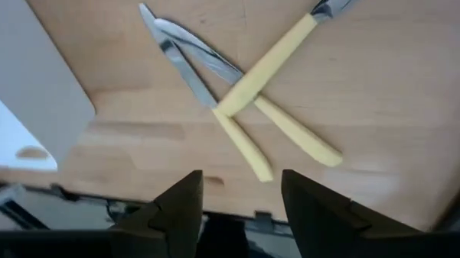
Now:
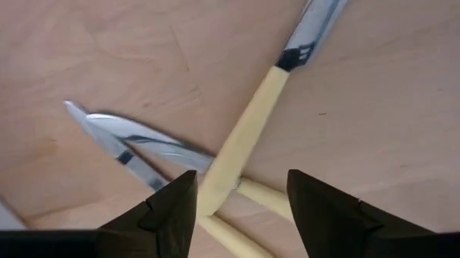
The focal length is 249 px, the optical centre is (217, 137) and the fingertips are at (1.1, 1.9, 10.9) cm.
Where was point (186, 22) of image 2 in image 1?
out of view
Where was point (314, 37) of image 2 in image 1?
[345, 0]
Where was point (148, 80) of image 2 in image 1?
[210, 1]
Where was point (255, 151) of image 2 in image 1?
[274, 77]
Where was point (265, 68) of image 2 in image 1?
[301, 13]
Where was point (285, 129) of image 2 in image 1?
[302, 65]
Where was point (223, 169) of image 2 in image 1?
[248, 85]
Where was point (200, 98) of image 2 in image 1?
[245, 25]
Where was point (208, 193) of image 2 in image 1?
[232, 100]
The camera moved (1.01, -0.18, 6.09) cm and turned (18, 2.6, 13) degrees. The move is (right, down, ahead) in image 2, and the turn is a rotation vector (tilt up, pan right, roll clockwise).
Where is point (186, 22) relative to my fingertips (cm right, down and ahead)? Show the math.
Match in image 1: out of view, so can't triangulate
Estimated depth: about 13.4 cm
Right of the camera = (x - centre x) * depth / focal length = (186 - 217) * 13.4 / 249 = -1.7 cm
Down from the camera = (y - centre y) * depth / focal length = (22 - 137) * 13.4 / 249 = -6.2 cm
Offset = (right, down, depth) - fingertips = (-1.7, -6.2, 13.4) - (1.1, 1.9, 10.9) = (-2.8, -8.1, 2.5) cm
Between the fingers? no
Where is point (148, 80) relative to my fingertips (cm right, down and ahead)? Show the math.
Match in image 1: (210, 1)
Lens distortion: small
Without the rotation = (210, 1) rotated by (-18, -2.6, -13) degrees = (181, 95)
Shift in x = 181 - 148 = 33 px
Pixels from centre = 181 - 217 = -36 px
Depth = (focal length * move right - pixels from centre * move ahead) / shift = (249 * 1.01 - (-36) * 6.09) / 33 = (251.49 - (-219.24)) / 33 = 470.73 / 33 = 14.3 cm
Right of the camera = (x - centre x) * depth / focal length = (148 - 217) * 14.3 / 249 = -4.0 cm
Down from the camera = (y - centre y) * depth / focal length = (80 - 137) * 14.3 / 249 = -3.3 cm
Offset = (right, down, depth) - fingertips = (-4.0, -3.3, 14.3) - (1.1, 1.9, 10.9) = (-5.1, -5.2, 3.4) cm
Between the fingers? no
